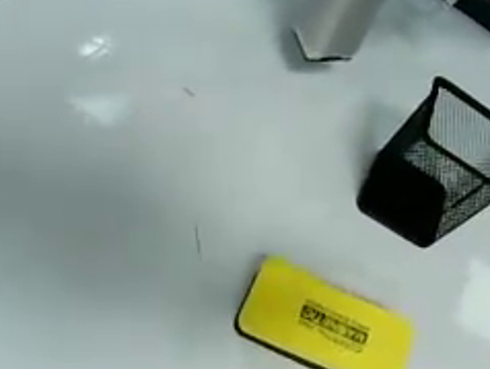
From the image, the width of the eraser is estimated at 52 mm.
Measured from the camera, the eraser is 255 mm away.
